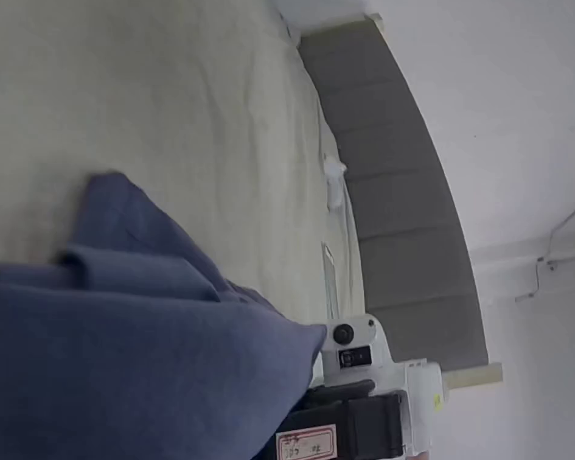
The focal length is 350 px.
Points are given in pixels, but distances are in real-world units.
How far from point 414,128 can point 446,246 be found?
322mm

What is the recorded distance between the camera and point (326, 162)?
74.1cm

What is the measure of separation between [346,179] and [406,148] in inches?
7.04

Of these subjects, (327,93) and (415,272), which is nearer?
(415,272)

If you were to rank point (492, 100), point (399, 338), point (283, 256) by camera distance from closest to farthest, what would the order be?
point (283, 256)
point (399, 338)
point (492, 100)

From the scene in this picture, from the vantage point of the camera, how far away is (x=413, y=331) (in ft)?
2.296

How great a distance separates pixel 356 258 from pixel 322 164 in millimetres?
215

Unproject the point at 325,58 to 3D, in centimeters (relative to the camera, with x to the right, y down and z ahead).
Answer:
(12.6, -53.2, 100.4)

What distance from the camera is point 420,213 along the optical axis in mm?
787

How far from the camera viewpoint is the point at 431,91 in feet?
5.332

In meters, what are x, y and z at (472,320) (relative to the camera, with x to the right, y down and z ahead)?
(0.414, 0.176, 0.686)

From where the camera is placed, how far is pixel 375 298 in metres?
0.741

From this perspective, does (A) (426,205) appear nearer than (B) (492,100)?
Yes

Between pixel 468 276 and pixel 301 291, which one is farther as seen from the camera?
pixel 468 276

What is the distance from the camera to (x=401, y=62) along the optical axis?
1.427m

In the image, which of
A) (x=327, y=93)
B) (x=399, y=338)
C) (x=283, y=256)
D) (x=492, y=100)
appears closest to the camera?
(x=283, y=256)

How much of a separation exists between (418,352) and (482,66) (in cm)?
146.2

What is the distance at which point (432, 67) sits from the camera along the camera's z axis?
4.791 ft

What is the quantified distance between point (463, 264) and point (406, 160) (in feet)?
0.931

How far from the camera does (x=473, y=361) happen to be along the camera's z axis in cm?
65.7

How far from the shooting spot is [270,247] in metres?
0.296

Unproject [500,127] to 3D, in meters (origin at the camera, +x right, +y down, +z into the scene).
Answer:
(1.318, -0.709, 1.907)

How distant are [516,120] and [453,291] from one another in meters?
1.742
